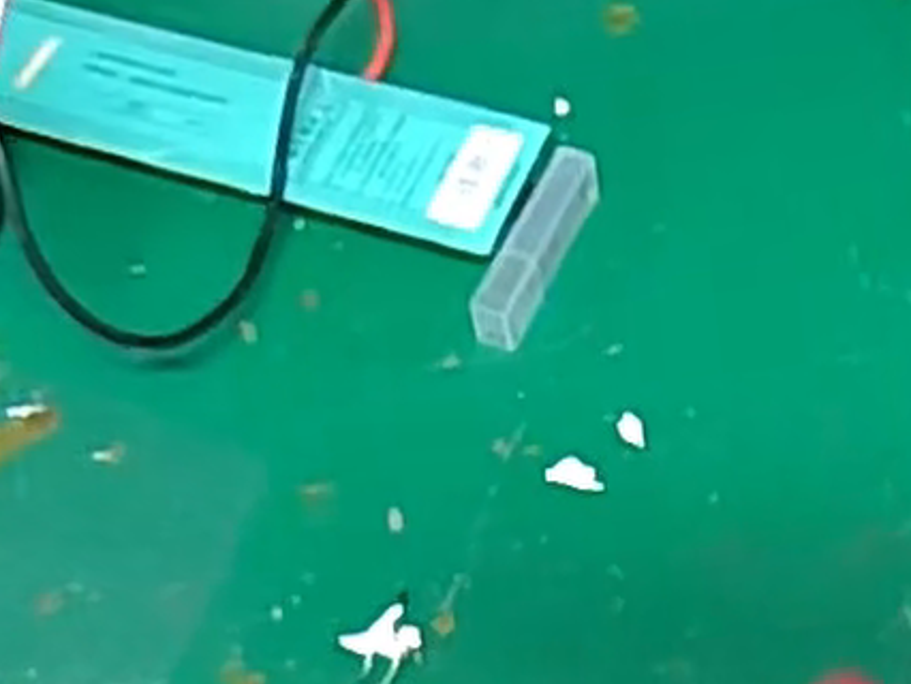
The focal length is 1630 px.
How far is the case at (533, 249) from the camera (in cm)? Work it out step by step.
Edge pixels: (586, 151), (483, 347)
Physical size ~ 4.9 cm
Apparent size = sqrt((586 - 483)**2 + (347 - 151)**2) = 221 px
Distance from the camera = focal length * physical size / apparent size = 1630 * 4.9 / 221 = 36.1 cm
